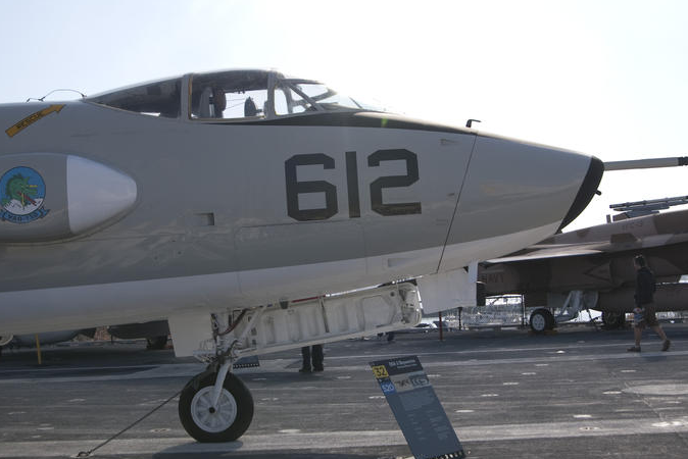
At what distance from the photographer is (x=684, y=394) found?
9170 mm

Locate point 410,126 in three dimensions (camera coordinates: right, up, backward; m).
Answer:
(0.59, 0.90, -6.41)

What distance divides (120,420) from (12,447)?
1790mm

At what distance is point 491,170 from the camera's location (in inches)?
245

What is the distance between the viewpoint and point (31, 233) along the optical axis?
6179 mm

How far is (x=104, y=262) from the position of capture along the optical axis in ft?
21.1

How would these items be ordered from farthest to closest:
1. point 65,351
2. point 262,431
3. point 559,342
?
1. point 65,351
2. point 559,342
3. point 262,431

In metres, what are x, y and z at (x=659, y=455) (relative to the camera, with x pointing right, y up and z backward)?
(2.53, -1.81, -5.88)

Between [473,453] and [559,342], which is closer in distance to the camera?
[473,453]

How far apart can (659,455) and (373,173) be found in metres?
3.26

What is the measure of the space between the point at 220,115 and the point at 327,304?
2094mm

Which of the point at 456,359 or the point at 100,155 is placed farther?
the point at 456,359

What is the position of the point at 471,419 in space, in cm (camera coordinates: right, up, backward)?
(142, -214, -818)

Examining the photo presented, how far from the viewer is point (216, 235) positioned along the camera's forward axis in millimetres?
6353

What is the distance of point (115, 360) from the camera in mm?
21337

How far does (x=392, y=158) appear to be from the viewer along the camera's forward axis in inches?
247

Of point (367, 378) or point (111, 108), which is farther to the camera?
point (367, 378)

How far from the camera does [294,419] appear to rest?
8.84 m

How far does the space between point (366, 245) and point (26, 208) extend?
9.57 ft

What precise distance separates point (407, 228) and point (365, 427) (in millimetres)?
2810

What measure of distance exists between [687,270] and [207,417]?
21.1m

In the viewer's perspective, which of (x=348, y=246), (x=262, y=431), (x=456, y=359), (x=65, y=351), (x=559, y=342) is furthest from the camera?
(x=65, y=351)

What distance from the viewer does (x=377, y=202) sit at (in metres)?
6.24
